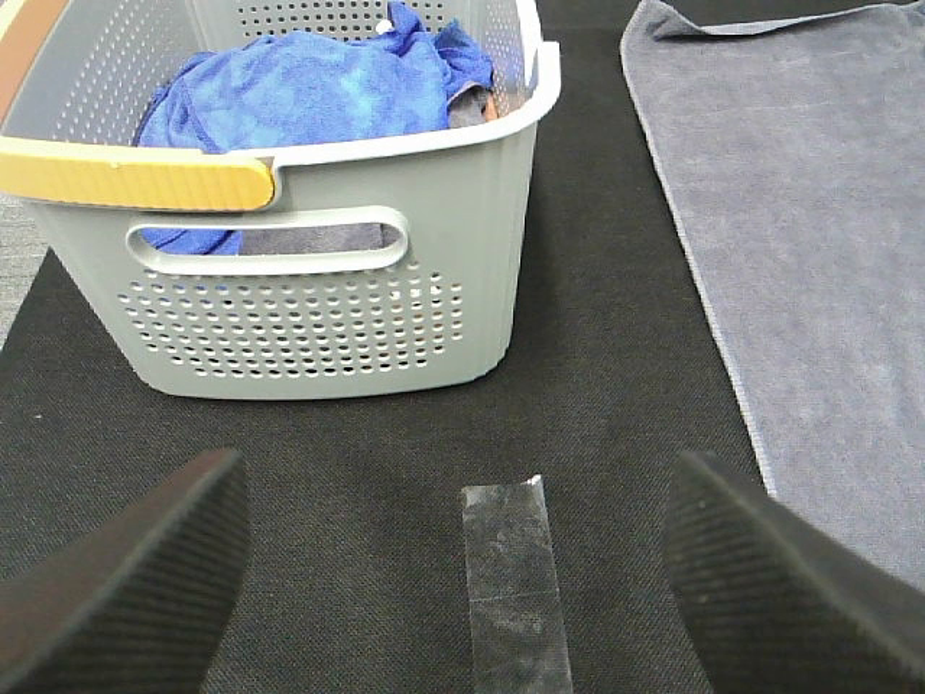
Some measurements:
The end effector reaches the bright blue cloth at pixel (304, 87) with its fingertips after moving 10 centimetres to the left, 4 centimetres up and 40 centimetres forward.
